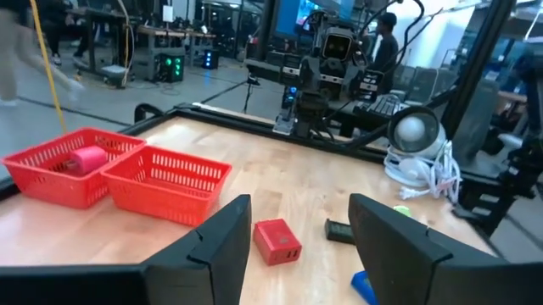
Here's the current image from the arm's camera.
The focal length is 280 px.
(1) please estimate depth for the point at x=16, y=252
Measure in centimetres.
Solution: roughly 28.7 cm
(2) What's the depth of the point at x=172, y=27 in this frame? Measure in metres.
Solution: roughly 4.420 m
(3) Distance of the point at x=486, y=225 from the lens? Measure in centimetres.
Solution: roughly 76.3 cm
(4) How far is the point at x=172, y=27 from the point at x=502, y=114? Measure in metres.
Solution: roughly 4.870 m
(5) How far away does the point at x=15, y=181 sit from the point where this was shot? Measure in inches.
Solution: roughly 13.8 in
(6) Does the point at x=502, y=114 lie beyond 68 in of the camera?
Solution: yes
